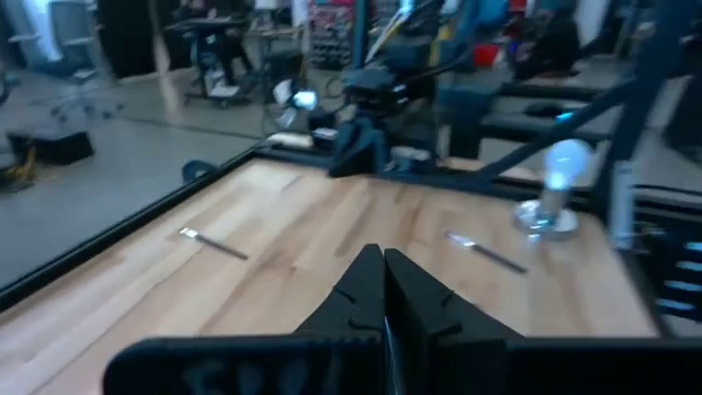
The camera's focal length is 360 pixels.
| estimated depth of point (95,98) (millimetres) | 4171 |
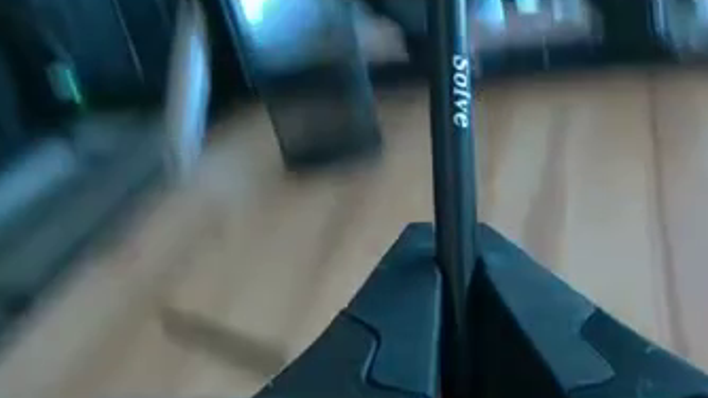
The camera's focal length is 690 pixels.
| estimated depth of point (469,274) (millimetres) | 89 |
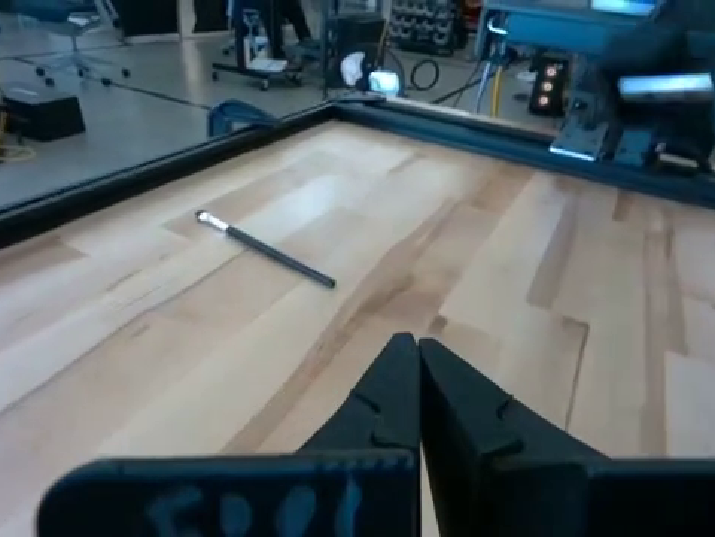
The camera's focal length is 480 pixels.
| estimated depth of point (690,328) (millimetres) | 297 |
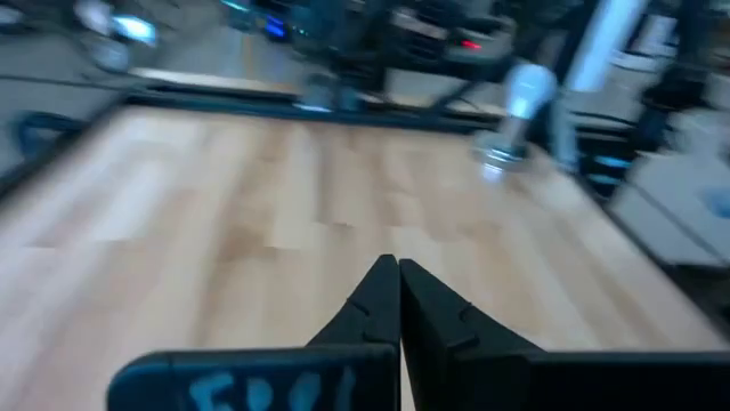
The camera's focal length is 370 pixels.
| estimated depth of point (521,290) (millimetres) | 372 |
